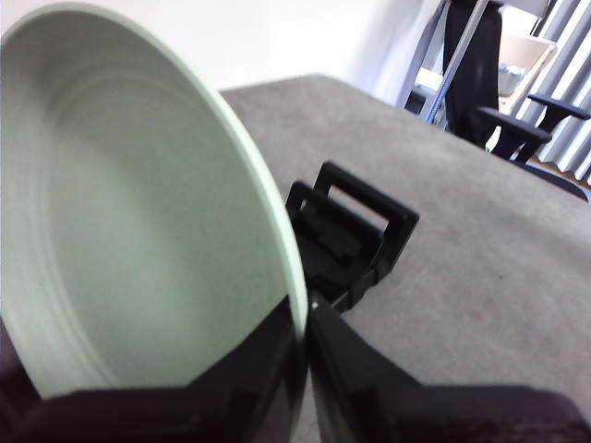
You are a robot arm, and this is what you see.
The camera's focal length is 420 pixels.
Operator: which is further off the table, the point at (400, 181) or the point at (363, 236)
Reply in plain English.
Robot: The point at (363, 236) is higher.
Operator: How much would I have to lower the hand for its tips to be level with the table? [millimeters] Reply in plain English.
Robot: The drop is 189 mm.
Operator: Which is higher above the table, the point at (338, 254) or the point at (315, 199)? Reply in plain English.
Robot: It's the point at (315, 199).
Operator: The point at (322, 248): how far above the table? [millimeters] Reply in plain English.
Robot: Its height is 24 mm.
